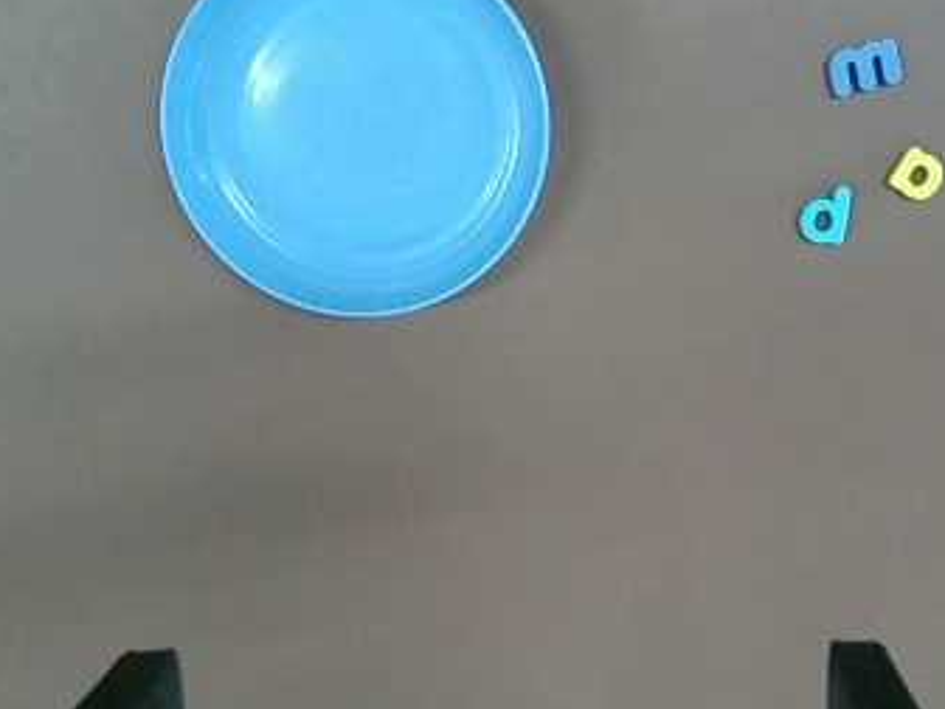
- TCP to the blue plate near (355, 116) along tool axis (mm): 413
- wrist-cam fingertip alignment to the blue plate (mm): 107 to the left, 98 up
